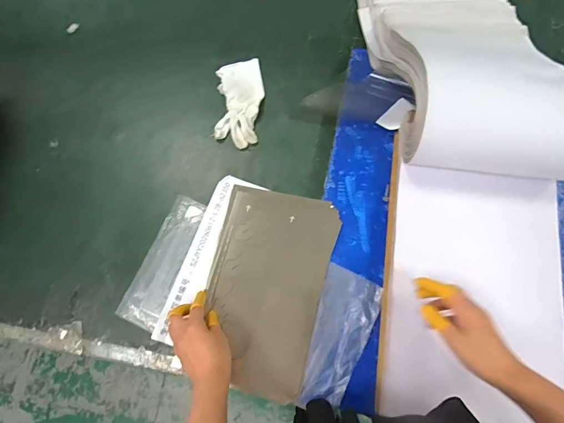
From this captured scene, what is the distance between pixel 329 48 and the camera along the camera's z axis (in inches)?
27.97

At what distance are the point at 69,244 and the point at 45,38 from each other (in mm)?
418

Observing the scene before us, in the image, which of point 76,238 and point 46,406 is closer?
point 76,238

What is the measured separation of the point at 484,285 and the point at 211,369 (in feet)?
1.43

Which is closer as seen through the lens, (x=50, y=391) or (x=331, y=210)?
(x=331, y=210)

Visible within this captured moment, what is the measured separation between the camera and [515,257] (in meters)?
0.56

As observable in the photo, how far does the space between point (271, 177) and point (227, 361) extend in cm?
30.8

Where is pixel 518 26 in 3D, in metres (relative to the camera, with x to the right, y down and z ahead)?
(0.426, -0.332, 0.649)

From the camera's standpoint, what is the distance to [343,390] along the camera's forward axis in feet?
1.80

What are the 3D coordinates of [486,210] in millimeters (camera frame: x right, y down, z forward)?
(325, -2, 573)

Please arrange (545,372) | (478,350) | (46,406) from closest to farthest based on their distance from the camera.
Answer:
1. (478,350)
2. (545,372)
3. (46,406)

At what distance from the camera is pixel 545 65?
56.5 centimetres

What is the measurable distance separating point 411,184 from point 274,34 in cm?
41.0

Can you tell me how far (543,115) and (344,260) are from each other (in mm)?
373

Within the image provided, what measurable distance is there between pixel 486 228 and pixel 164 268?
531mm

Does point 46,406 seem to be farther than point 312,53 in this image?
Yes

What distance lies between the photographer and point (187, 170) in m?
0.65

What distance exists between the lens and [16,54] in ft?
2.25

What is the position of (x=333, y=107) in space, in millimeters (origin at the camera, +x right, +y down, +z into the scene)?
(96, -193, 672)

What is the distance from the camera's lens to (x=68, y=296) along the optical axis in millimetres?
596

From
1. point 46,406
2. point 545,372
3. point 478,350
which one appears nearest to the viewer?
point 478,350

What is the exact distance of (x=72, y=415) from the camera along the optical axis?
1283 millimetres

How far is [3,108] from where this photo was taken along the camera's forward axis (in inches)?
26.66
